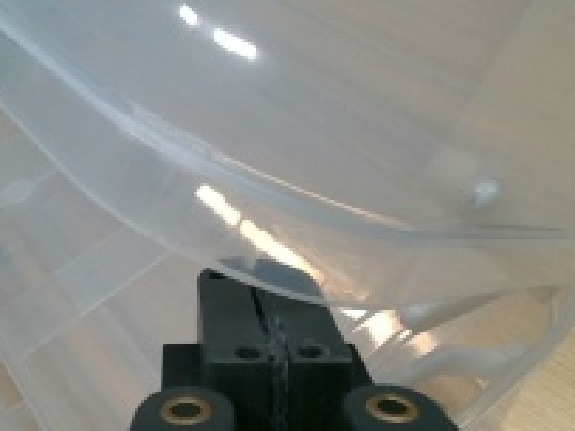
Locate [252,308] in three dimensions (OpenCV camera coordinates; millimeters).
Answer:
(-6, 15, 95)

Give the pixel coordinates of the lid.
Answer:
(336, 83)

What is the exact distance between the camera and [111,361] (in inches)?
11.82

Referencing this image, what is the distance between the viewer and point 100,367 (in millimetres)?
298

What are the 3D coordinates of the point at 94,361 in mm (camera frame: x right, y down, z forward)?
(-99, 75, 301)

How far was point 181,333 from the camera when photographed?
1.008 feet

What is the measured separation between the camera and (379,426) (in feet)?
0.22

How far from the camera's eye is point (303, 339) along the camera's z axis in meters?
0.08

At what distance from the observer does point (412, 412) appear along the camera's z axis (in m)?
0.07

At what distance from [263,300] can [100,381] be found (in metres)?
0.22

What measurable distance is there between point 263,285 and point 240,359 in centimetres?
3.3

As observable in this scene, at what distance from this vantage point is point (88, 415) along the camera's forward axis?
284 mm

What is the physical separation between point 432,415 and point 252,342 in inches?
1.00

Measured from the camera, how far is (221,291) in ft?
0.34
